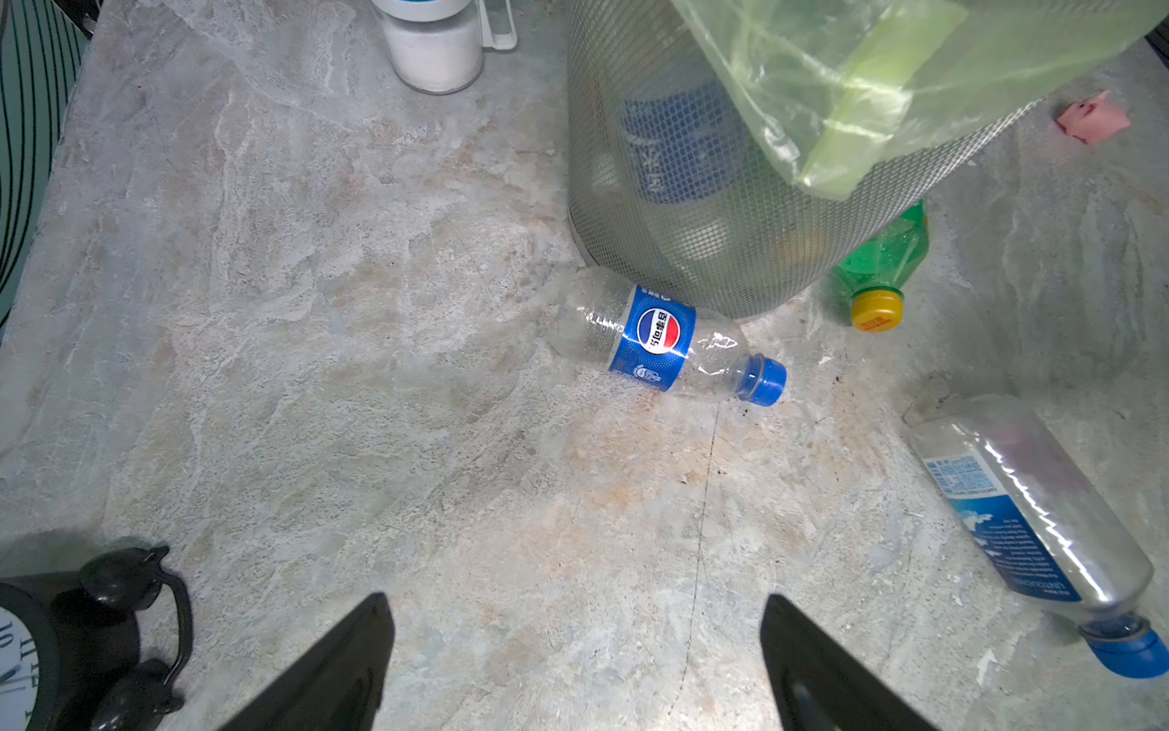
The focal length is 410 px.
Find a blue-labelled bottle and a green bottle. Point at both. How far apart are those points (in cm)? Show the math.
Blue-labelled bottle: pixel (623, 328), depth ≈ 25.3 cm
Green bottle: pixel (878, 267), depth ≈ 29.7 cm
Difference in the image plane ≈ 19.6 cm
Depth difference = 29.7 - 25.3 = 4.4 cm
Total distance = sqrt(difference in the image plane^2 + depth difference^2) = sqrt(19.6^2 + 4.4^2) = 20.1 cm
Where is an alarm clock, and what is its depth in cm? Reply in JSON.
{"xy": [91, 678], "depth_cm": 20.4}
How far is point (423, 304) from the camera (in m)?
0.31
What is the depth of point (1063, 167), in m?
0.40
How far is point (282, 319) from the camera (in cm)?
29.5
